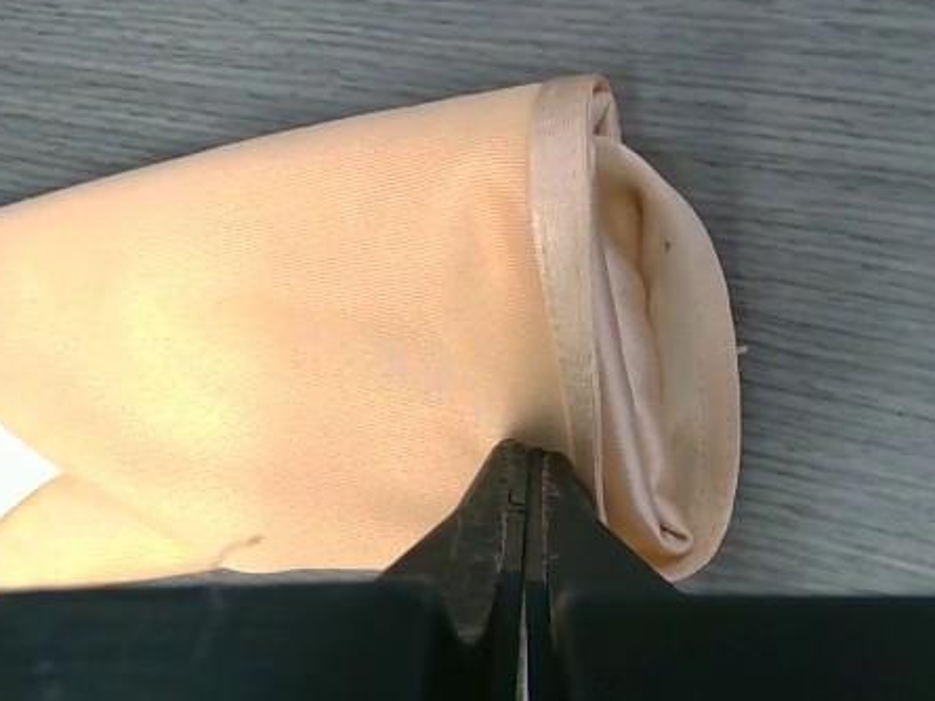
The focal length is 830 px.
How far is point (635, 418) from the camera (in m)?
0.13
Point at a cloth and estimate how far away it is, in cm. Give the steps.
Location: (269, 345)
Opposite edges: (286, 133), (307, 567)
Apparent span = √((307 - 286)² + (567 - 133)²) = 435 px
Actual span ≈ 8.1 cm
Distance = focal length · actual span / apparent span = 830 · 8.1 / 435 = 15.5 cm
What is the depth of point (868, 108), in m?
0.13
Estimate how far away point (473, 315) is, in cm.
13.7
